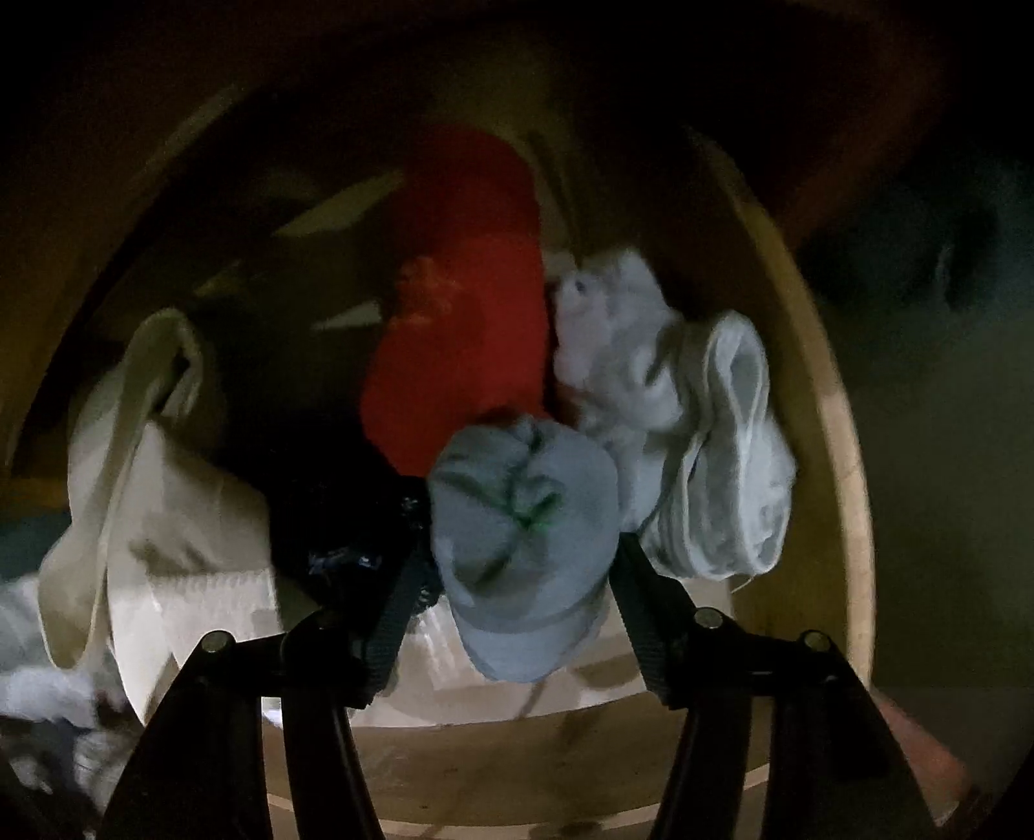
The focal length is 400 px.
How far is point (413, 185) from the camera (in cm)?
9.3
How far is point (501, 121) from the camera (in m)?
0.139
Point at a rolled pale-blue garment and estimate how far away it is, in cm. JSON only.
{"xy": [524, 537], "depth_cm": 8.0}
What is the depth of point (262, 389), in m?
0.158
